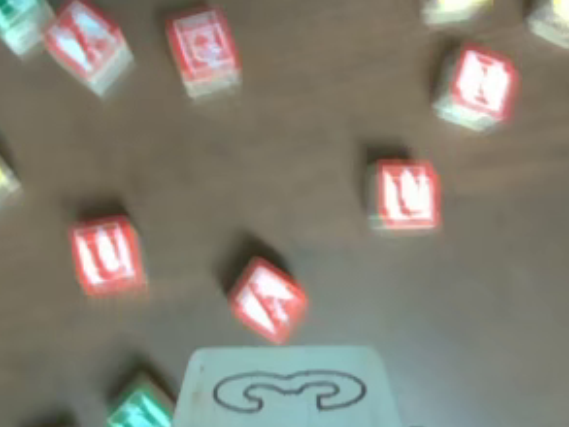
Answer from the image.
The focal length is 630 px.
Question: To shrink the gap between the green-faced cube at pixel (8, 0) and the red-bordered cube at pixel (267, 295), which way in the picture should the green-faced cube at pixel (8, 0) be slid, right or left?
Answer: Right.

Question: Which side of the green-faced cube at pixel (8, 0), left or right in the camera view, faces away from the red-bordered cube at pixel (267, 295)?
Answer: Left.

